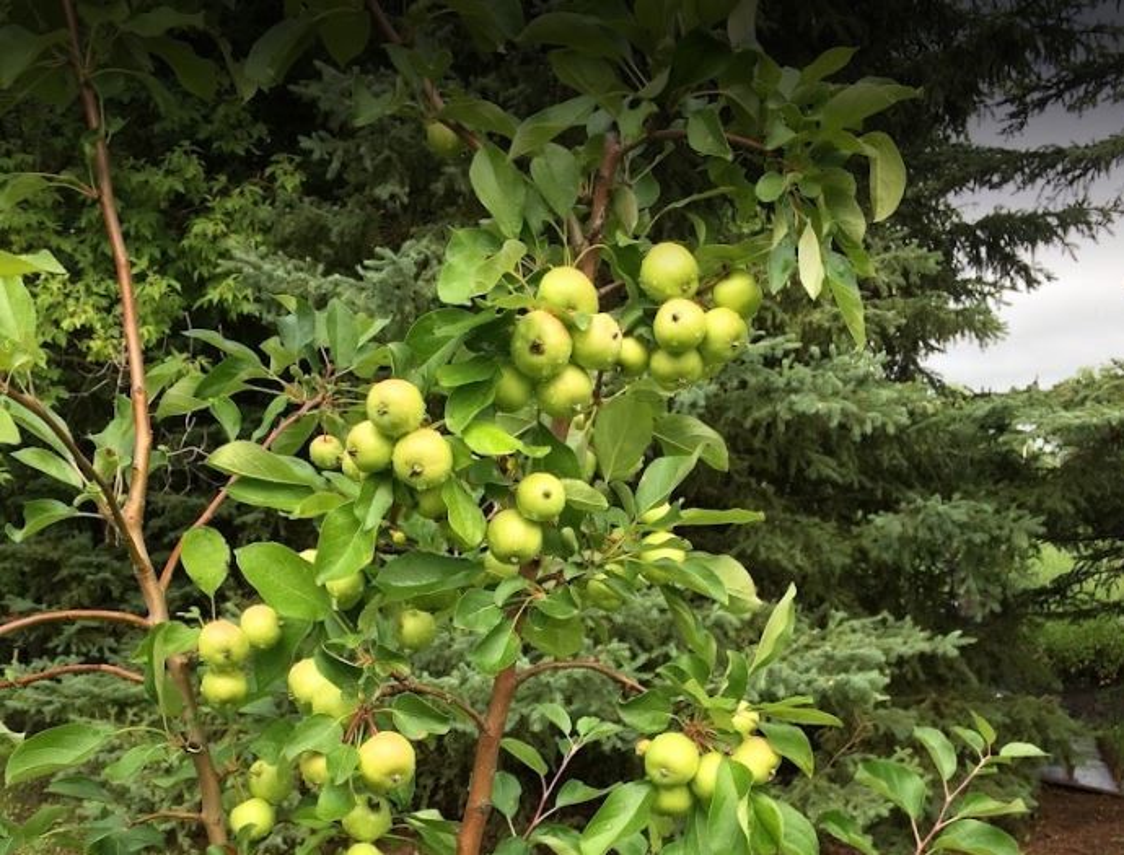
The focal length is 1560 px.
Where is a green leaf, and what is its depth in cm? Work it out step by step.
Position in the image: (263, 464)
Opposite edges: (212, 453), (323, 479)
Span in the image = sqrt((323 - 212)^2 + (479 - 453)^2) = 114 px
Physical span: about 7.2 cm
Depth = focal length * physical span / span in the image = 1560 * 7.2 / 114 = 98.5 cm
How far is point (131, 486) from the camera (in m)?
1.107
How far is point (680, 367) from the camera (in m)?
0.967
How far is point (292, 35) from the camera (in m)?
1.032
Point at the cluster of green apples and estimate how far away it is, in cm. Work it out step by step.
Position in the image: (702, 767)
Opposite edges: (650, 780), (768, 741)
Span in the image = sqrt((768 - 650)^2 + (780 - 741)^2) = 124 px
Physical span: about 7.6 cm
Depth = focal length * physical span / span in the image = 1560 * 7.6 / 124 = 95.6 cm
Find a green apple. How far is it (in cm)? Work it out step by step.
Position in the image: (541, 346)
Opposite edges: (536, 310), (544, 378)
Span in the image = sqrt((544 - 536)^2 + (378 - 310)^2) = 68 px
Physical span: about 4.0 cm
Depth = focal length * physical span / span in the image = 1560 * 4.0 / 68 = 91.8 cm
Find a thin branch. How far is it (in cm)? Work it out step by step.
Position in the image: (227, 486)
Opposite edges: (160, 585), (318, 394)
Span in the image = sqrt((318 - 160)^2 + (585 - 394)^2) = 248 px
Physical span: about 17.1 cm
Depth = focal length * physical span / span in the image = 1560 * 17.1 / 248 = 107.6 cm
